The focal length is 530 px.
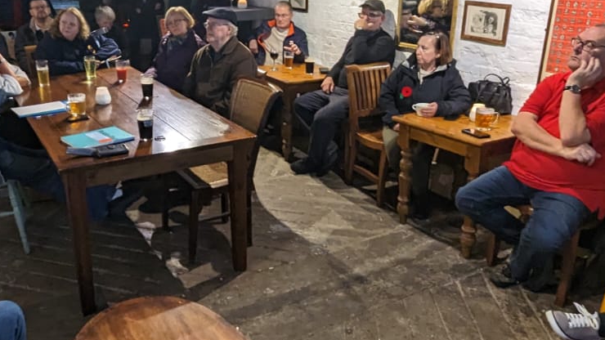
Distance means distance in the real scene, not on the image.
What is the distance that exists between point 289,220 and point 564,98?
1.77 m

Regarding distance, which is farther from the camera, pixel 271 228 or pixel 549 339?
pixel 271 228

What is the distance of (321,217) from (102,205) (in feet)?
4.77

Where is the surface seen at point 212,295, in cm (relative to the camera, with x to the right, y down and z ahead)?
(-49, 65, 281)

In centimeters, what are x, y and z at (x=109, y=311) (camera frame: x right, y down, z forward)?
(-71, 51, 191)

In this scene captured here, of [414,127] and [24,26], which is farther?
[24,26]

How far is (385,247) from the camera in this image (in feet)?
11.1

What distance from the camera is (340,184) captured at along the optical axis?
429 centimetres

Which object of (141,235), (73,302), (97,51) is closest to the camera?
(73,302)

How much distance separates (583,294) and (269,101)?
77.1 inches

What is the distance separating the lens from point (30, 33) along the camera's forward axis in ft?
15.8

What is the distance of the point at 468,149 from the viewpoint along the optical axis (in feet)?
10.6

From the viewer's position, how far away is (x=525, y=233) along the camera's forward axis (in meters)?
2.93

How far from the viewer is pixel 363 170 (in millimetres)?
4185

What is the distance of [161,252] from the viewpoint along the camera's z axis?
3.14 meters

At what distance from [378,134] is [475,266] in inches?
49.9

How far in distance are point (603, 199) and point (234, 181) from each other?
188 cm

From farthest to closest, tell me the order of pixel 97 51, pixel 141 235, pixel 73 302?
pixel 97 51
pixel 141 235
pixel 73 302

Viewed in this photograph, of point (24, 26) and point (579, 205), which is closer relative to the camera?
point (579, 205)

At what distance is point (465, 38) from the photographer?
4.16m

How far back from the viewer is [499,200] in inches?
122

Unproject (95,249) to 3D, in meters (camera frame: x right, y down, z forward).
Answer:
(-1.25, 0.47, 3.12)

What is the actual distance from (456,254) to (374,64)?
171cm
